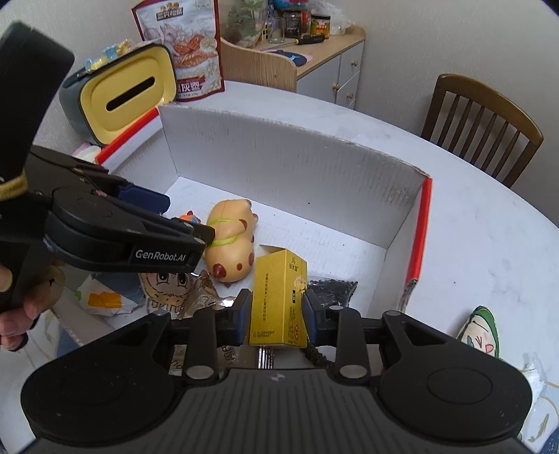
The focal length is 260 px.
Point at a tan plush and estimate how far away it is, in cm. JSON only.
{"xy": [230, 257], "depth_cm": 21.2}
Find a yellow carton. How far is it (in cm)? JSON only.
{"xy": [280, 273], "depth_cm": 18.6}
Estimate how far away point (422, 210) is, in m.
0.16
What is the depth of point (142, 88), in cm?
34.3
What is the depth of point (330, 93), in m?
0.66
